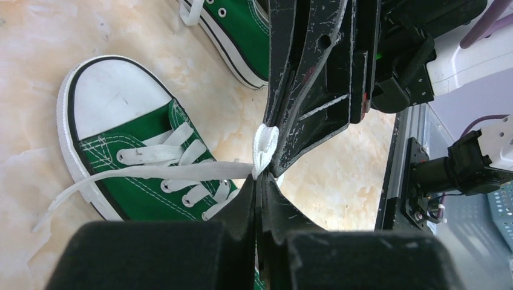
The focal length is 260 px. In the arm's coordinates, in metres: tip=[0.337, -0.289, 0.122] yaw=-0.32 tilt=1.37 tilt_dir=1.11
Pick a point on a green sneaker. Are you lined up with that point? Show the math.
Green sneaker: at (129, 136)
Going straight down, the gripper lands at: (225, 195)
Gap right in the picture ≈ -0.067 m
Gap up in the picture ≈ 0.033 m
Picture right, in the arm's axes = (cos(yaw), sin(yaw)) = (cos(-0.32), sin(-0.32)) = (0.949, -0.315)
Picture up, in the arm's axes = (-sin(yaw), cos(yaw)) = (0.315, 0.949)
Move = gap right × picture right + gap up × picture up = -0.067 × (0.949, -0.315) + 0.033 × (0.315, 0.949) = (-0.053, 0.052) m
Target = tip + move = (0.337, -0.289) + (-0.053, 0.052) = (0.284, -0.237) m
Distance to move = √((-0.053)² + 0.052²) = 0.074 m
Lined up (within 0.02 m)? 0.074 ≥ 0.02, so no
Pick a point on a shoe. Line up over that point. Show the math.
Shoe: at (232, 19)
Going straight down, the gripper lands at: (225, 195)
Gap right in the picture ≈ 0.001 m
Gap up in the picture ≈ 0.189 m
Picture right, in the arm's axes = (cos(yaw), sin(yaw)) = (cos(-0.32), sin(-0.32)) = (0.949, -0.315)
Picture up, in the arm's axes = (-sin(yaw), cos(yaw)) = (0.315, 0.949)
Move = gap right × picture right + gap up × picture up = 0.001 × (0.949, -0.315) + 0.189 × (0.315, 0.949) = (0.060, 0.179) m
Target = tip + move = (0.337, -0.289) + (0.060, 0.179) = (0.397, -0.110) m
Distance to move = √(0.060² + 0.179²) = 0.189 m
Lined up before the move (within 0.02 m)? 0.189 ≥ 0.02, so no
